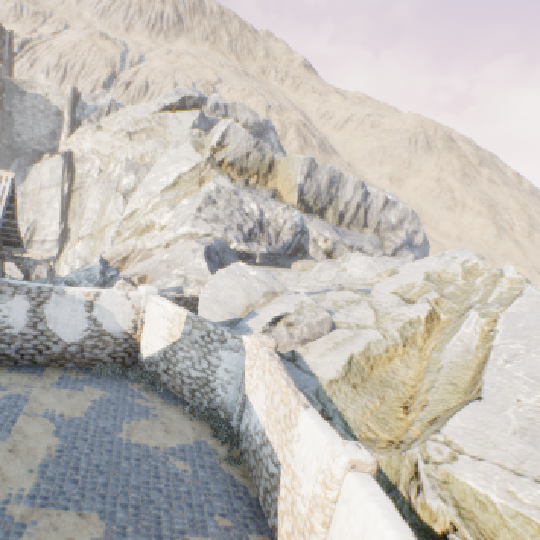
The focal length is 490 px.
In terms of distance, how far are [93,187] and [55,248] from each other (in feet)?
21.9

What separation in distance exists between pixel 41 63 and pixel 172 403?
80981 mm

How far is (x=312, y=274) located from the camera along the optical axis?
2641 cm

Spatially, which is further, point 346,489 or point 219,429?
point 219,429

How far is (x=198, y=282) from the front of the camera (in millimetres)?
21995

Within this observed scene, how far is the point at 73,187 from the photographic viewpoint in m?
44.9

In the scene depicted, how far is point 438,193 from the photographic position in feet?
246

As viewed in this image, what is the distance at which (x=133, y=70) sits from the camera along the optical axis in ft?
268

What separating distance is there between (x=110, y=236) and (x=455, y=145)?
67.3 m

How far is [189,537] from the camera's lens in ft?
30.8

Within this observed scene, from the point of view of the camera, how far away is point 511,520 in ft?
26.8

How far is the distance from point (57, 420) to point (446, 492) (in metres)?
9.96

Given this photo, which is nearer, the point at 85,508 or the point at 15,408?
the point at 85,508

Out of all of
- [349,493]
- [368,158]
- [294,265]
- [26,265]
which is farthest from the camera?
[368,158]

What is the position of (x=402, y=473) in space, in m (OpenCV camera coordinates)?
(2.68, 4.21, 10.09)

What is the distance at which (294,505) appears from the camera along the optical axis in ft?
30.9

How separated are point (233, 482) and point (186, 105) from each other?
44.5m

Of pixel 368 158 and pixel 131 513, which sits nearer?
pixel 131 513

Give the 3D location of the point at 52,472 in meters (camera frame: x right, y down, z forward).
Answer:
(-5.11, 4.76, 10.32)

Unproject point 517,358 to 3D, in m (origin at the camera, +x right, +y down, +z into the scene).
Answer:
(6.09, 2.31, 13.21)

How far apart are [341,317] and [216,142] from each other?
73.2 feet

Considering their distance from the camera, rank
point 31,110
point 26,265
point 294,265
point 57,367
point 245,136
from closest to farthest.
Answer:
point 57,367 → point 26,265 → point 294,265 → point 245,136 → point 31,110

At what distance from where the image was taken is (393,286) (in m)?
21.5
